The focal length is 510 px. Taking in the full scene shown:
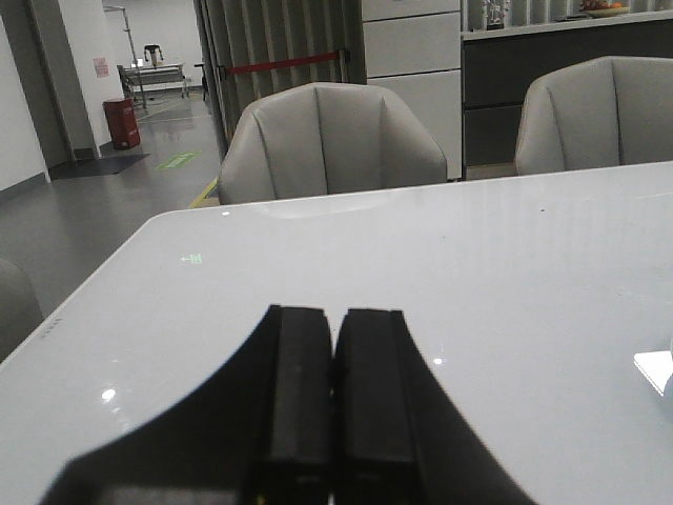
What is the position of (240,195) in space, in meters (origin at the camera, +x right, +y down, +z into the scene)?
(-0.200, -0.070, 1.061)

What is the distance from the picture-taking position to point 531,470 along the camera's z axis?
0.32 m

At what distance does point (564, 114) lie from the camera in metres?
1.04

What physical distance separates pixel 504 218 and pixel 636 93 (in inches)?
21.91

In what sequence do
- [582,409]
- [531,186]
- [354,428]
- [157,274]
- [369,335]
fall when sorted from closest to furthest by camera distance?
[354,428], [369,335], [582,409], [157,274], [531,186]

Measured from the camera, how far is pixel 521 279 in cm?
55.2

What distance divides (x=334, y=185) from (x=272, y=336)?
1.09m

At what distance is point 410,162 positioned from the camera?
3.606 feet

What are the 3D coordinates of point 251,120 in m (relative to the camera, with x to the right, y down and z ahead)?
(-0.189, -0.240, 1.140)

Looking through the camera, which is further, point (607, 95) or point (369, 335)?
point (607, 95)

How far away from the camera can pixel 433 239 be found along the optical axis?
68.1 centimetres

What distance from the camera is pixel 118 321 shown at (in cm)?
56.1

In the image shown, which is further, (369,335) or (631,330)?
(631,330)

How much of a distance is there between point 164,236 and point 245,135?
1.264 feet

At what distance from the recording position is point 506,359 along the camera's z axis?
425mm

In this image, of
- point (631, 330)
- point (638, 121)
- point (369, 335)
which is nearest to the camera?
point (369, 335)

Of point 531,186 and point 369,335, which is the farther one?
point 531,186

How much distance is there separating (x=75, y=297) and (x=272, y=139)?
605mm

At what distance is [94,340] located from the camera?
20.75 inches

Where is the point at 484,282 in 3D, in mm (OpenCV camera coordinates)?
(158, 57, 554)

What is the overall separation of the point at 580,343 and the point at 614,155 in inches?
30.18

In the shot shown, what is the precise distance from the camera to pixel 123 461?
0.06 meters

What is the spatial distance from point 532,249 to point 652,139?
24.03 inches
